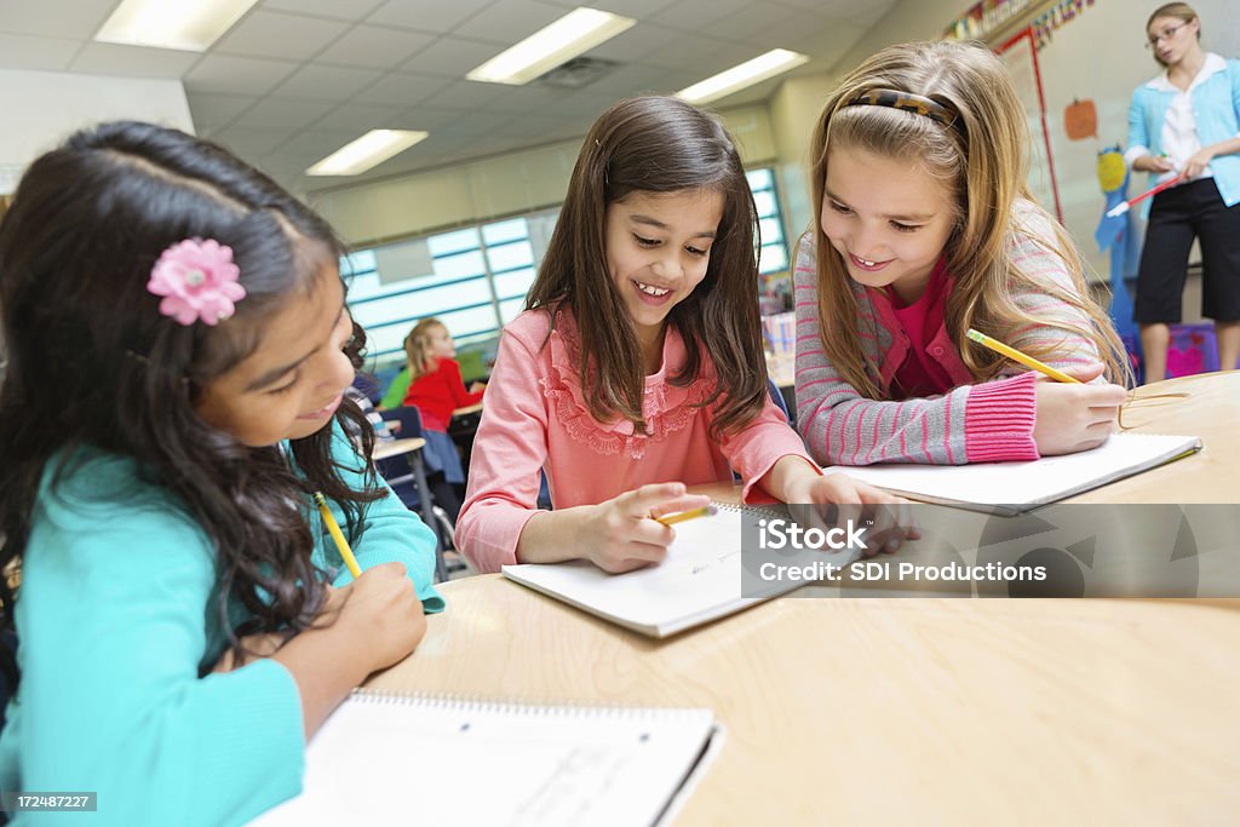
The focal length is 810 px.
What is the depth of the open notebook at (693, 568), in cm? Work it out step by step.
Endpoints: (565, 604), (870, 519)
Real size ≈ 27.5 cm
Size in the image = √((870 - 565)² + (604 - 519)²) = 317 px
Depth = focal length · real size / size in the image = 810 · 27.5 / 317 = 70.3 cm
